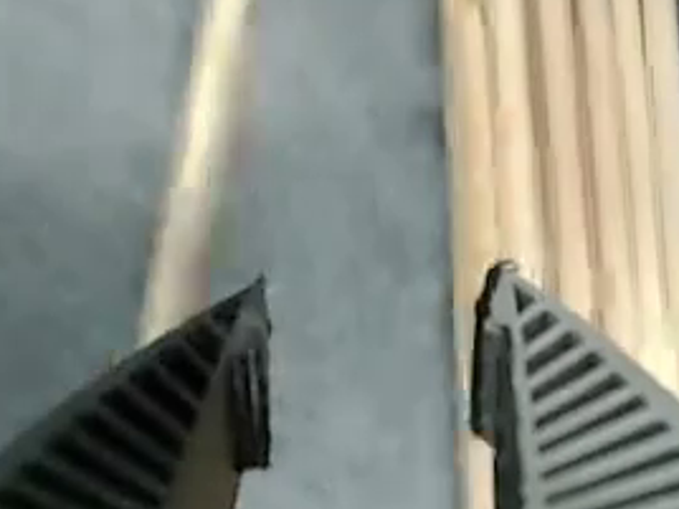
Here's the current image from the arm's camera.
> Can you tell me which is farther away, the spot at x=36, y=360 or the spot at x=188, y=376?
the spot at x=36, y=360
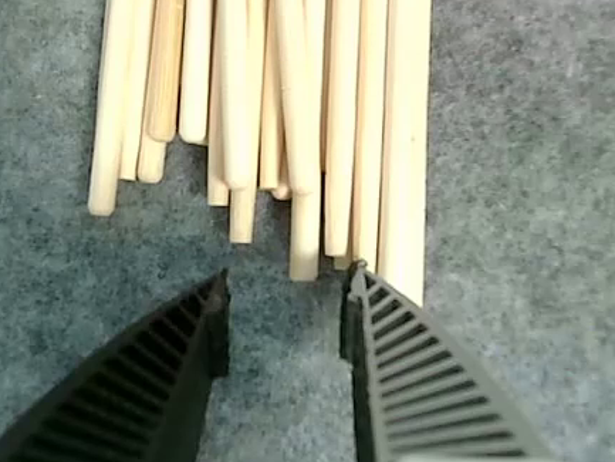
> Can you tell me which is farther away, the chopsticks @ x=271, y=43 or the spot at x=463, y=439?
the chopsticks @ x=271, y=43
